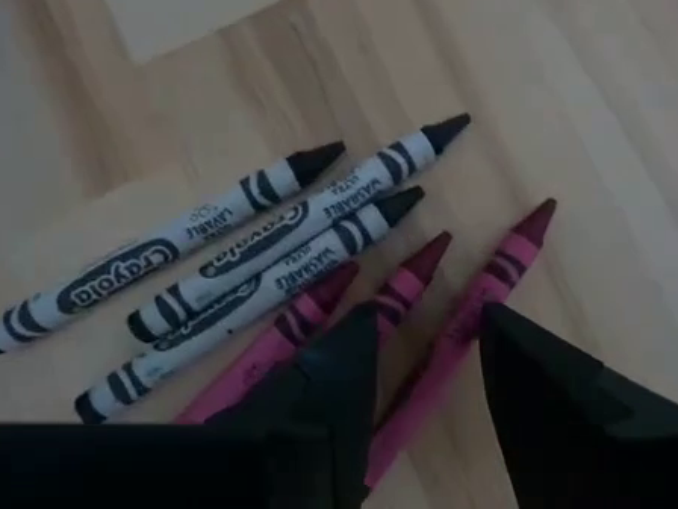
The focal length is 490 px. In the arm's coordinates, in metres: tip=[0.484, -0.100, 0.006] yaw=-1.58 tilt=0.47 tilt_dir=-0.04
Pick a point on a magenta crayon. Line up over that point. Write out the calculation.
Magenta crayon: pixel (513, 258)
Spot straight below the gripper: (423, 319)
Error right in the picture ≈ 0.021 m
Error up in the picture ≈ 0.015 m
Picture right, in the arm's axes = (cos(yaw), sin(yaw)) = (cos(-1.58), sin(-1.58)) = (-0.009, -1.000)
Picture up, in the arm's axes = (-sin(yaw), cos(yaw)) = (1.000, -0.009)
Move = error right * picture right + error up * picture up = 0.021 * (-0.009, -1.000) + 0.015 * (1.000, -0.009) = (0.015, -0.021) m
Target = tip + move = (0.484, -0.100) + (0.015, -0.021) = (0.499, -0.121) m
Length of the move = sqrt(0.015^2 + (-0.021)^2) = 0.026 m
Already lined up (within 0.02 m)? 0.026 >= 0.02, so no
